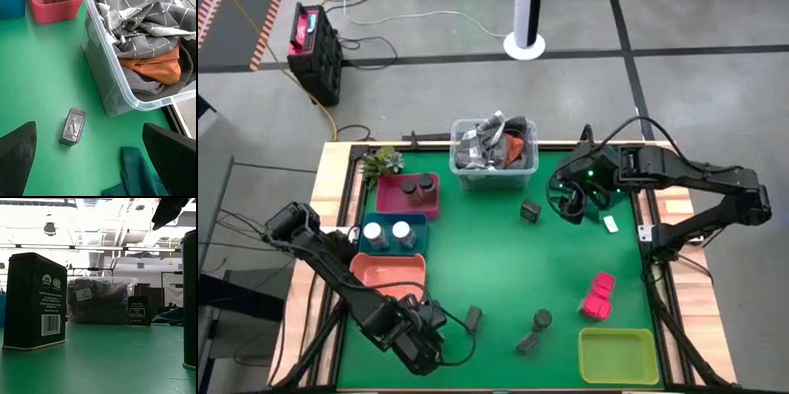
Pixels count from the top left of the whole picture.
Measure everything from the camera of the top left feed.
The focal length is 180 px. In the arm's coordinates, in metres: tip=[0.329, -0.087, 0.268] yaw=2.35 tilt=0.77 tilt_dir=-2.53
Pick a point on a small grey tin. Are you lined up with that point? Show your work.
Small grey tin: pixel (72, 127)
Going straight down, the gripper lands at: (58, 160)
Gap right in the image ~ 0.016 m
Gap up in the image ~ 0.047 m
Image right, in the arm's axes = (cos(yaw), sin(yaw)) = (cos(2.35), sin(2.35)) = (-0.703, 0.711)
Image up, in the arm's axes = (-sin(yaw), cos(yaw)) = (-0.711, -0.703)
Move = gap right * image right + gap up * image up = 0.016 * (-0.703, 0.711) + 0.047 * (-0.711, -0.703) = (-0.045, -0.022) m
Goal = tip + move = (0.329, -0.087) + (-0.045, -0.022) = (0.284, -0.109) m
Distance to move = sqrt((-0.045)**2 + (-0.022)**2) = 0.050 m
Lined up (within 0.02 m)? 0.050 >= 0.02, so no
